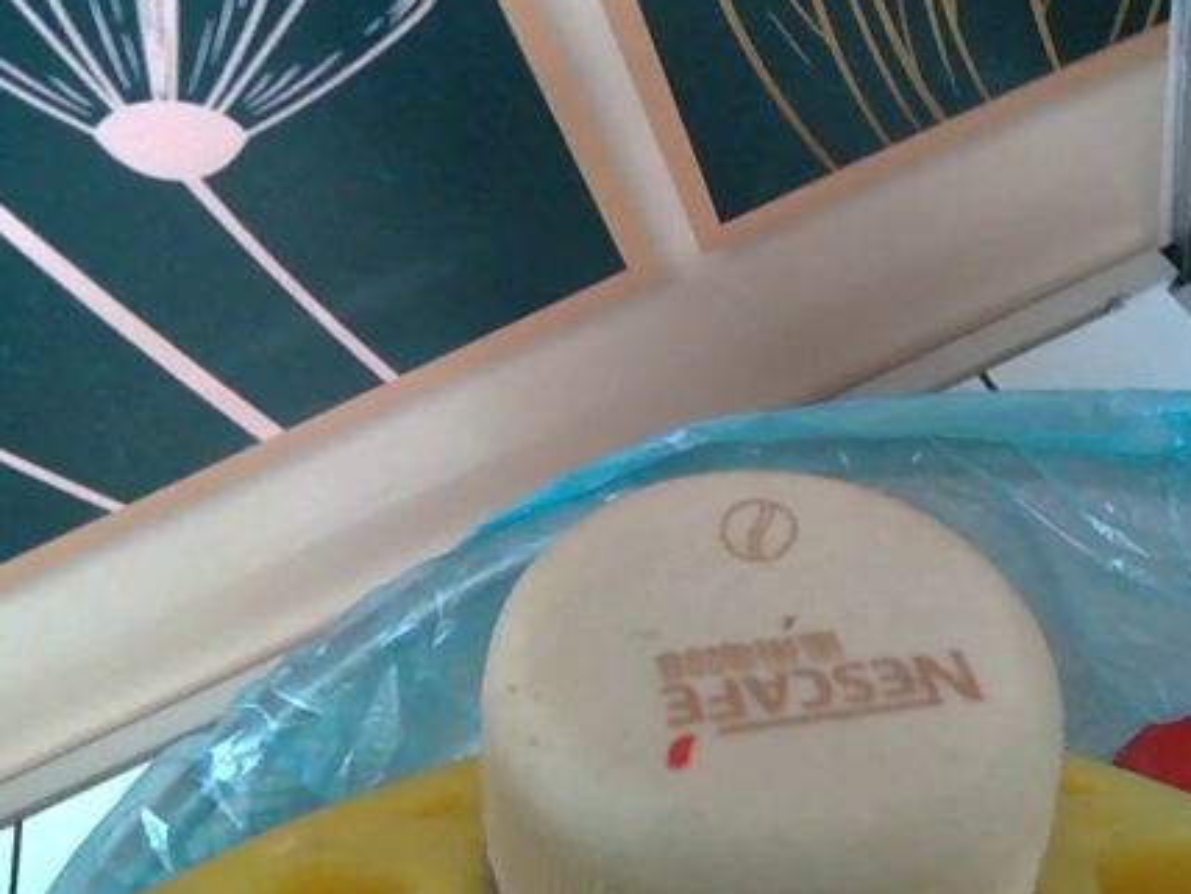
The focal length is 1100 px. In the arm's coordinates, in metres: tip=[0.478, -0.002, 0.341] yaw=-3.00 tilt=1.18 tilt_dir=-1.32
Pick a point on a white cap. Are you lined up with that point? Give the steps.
White cap: pixel (777, 739)
Where the gripper would land, going straight down: (735, 807)
Offset right in the image: about 0.012 m
Offset up in the image: about -0.009 m (measured in the arm's xy plane; from this camera angle, the point appears above the landing spot)
Image right, in the arm's axes = (cos(yaw), sin(yaw)) = (cos(-3.00), sin(-3.00)) = (-0.990, -0.141)
Image up, in the arm's axes = (-sin(yaw), cos(yaw)) = (0.141, -0.990)
Move = offset right * image right + offset up * image up = 0.012 * (-0.990, -0.141) + (-0.009) * (0.141, -0.990) = (-0.013, 0.007) m
Goal = tip + move = (0.478, -0.002) + (-0.013, 0.007) = (0.465, 0.005) m
Distance to move = sqrt((-0.013)^2 + 0.007^2) = 0.015 m
Lined up (within 0.02 m)? 0.015 < 0.02, so yes
